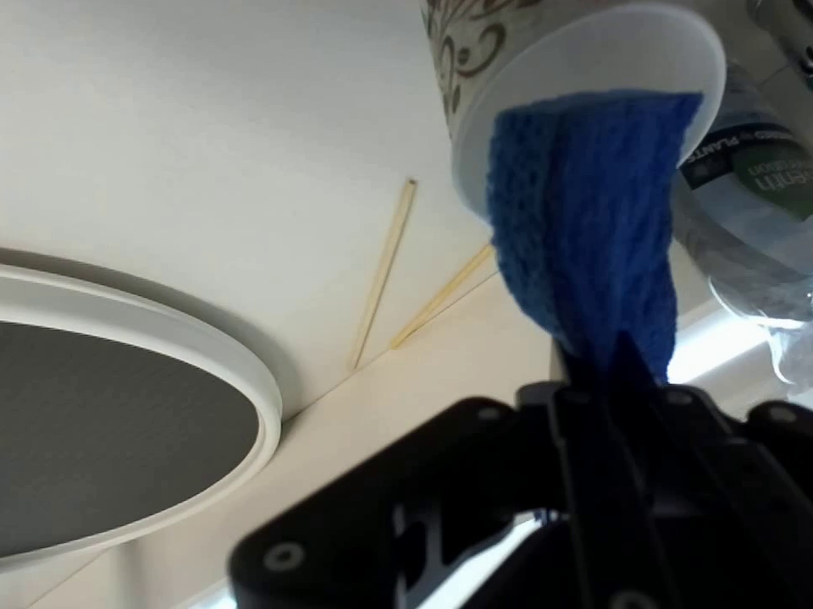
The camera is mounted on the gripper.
the blue sponge width, estimated	4.4 centimetres
